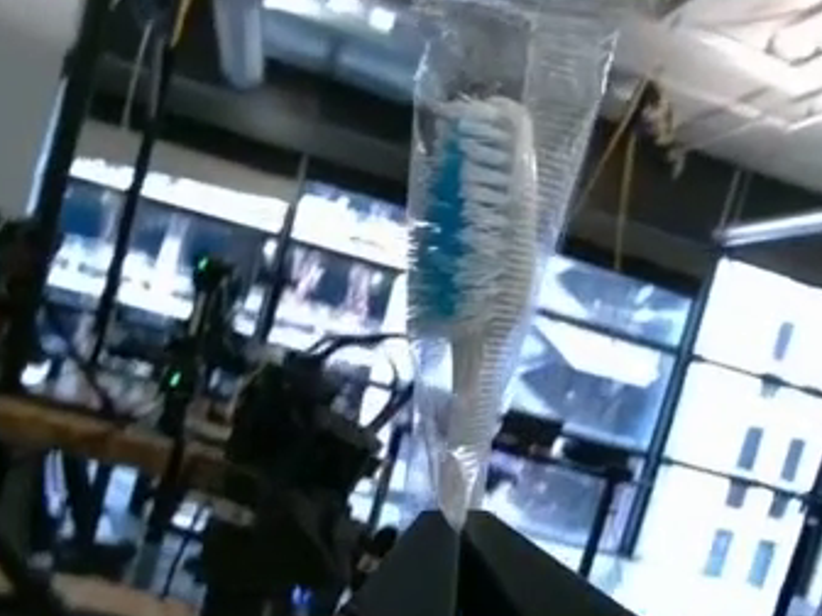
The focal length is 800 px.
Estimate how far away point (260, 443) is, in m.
0.570
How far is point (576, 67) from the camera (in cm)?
10.7
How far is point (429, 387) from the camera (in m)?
0.110
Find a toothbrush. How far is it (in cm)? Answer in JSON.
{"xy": [473, 238], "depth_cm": 10.6}
